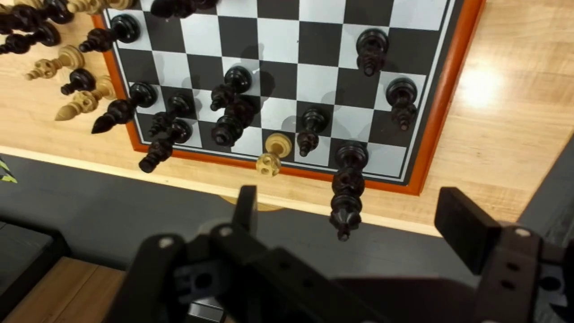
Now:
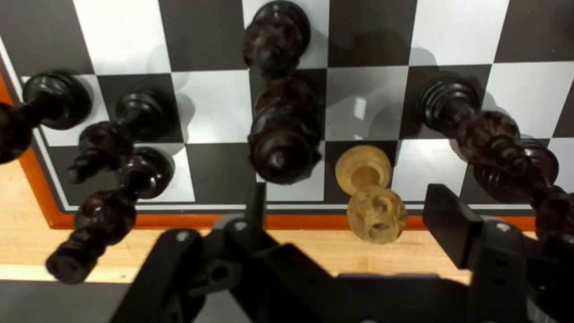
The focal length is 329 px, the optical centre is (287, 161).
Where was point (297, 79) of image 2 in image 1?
[243, 101]
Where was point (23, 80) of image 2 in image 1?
[129, 84]
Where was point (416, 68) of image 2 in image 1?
[300, 101]
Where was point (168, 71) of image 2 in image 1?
[191, 88]
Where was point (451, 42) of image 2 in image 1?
[314, 92]
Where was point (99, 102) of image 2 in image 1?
[160, 96]
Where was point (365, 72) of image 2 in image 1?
[277, 100]
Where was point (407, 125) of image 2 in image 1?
[298, 127]
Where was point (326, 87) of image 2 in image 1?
[260, 104]
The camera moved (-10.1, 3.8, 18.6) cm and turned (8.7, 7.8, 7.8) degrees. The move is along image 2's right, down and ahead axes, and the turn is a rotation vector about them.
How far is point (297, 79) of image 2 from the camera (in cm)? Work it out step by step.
Match in image 1: (243, 101)
Lens distortion: small
Without the rotation = (243, 101) rotated by (-8.7, -7.8, -7.8) degrees = (193, 160)
Parallax in x = 193 - 297 = -104 px
Pixels from centre = 193 - 287 = -94 px
Depth = (focal length × move right - pixels from centre × move ahead) / parallax = (329 × (-10.1) - (-94) × 18.6) / (-104) = (-3322.9 - (-1748.4)) / (-104) = -1574.5 / (-104) = 15.1 cm
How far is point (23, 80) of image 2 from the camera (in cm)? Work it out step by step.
Match in image 1: (129, 84)
Lens distortion: small
Without the rotation = (129, 84) rotated by (-8.7, -7.8, -7.8) degrees = (67, 158)
Parallax in y = 158 - 80 = 78 px
Pixels from centre = 158 - 161 = -3 px
Depth = (focal length × move down - pixels from centre × move ahead) / parallax = (329 × 3.8 - (-3) × 18.6) / 78 = (1250.2 - (-55.8)) / 78 = 1306 / 78 = 16.7 cm
